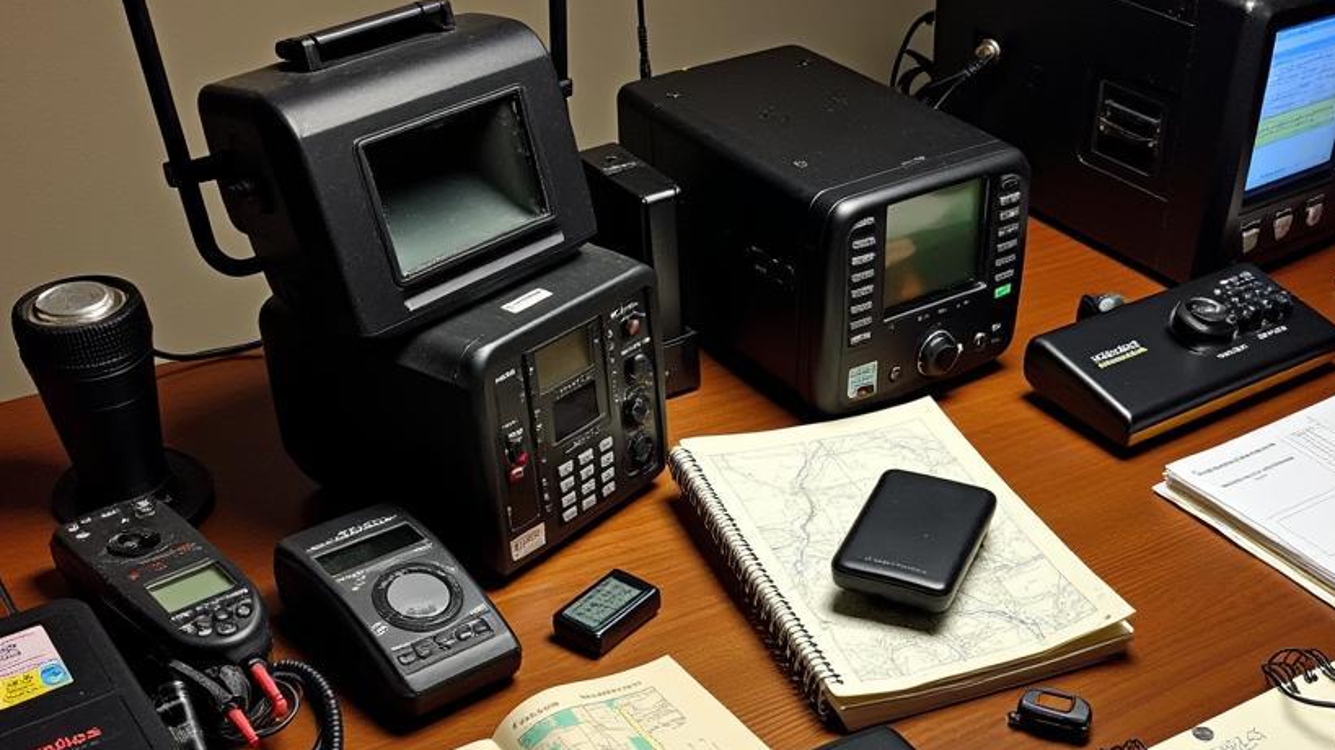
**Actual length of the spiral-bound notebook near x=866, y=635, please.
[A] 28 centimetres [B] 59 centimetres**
A

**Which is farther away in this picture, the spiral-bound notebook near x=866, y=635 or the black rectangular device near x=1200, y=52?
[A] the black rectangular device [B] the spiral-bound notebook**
A

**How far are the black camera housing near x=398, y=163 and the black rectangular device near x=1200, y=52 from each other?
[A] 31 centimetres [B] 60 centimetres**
B

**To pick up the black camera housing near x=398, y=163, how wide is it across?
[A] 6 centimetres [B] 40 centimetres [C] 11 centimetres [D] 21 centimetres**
D

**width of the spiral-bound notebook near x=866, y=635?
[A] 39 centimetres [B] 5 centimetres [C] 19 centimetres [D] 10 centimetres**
C

